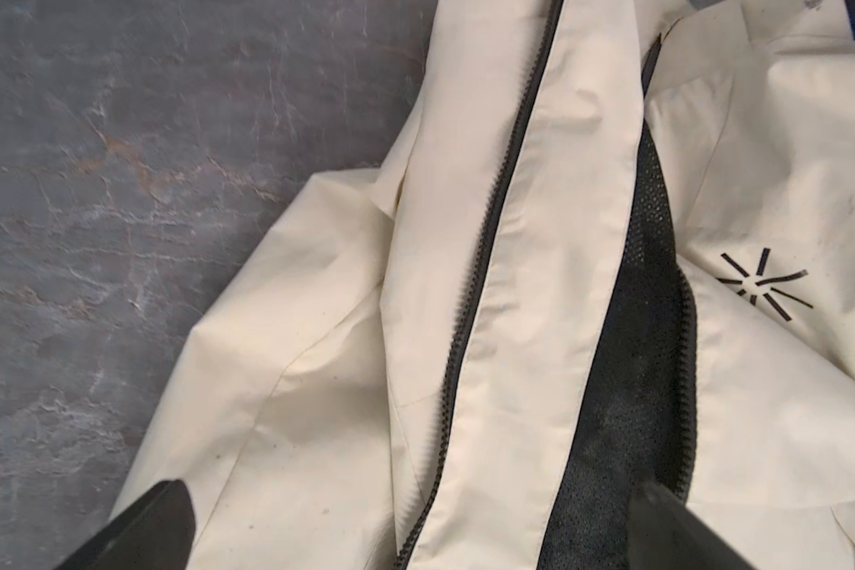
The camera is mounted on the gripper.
need to line the fingers up with the zipper at (465, 324), which way, left or right?
Answer:
I'd say right.
In the wrist camera image, what side-to-side and up-down translation aligns the tool tip with the cream fabric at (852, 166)?
Answer:
That's 23.2 cm right and 2.0 cm up.
Going 30 cm along the direction the fingers point: short of the cream fabric still?
Answer:
no
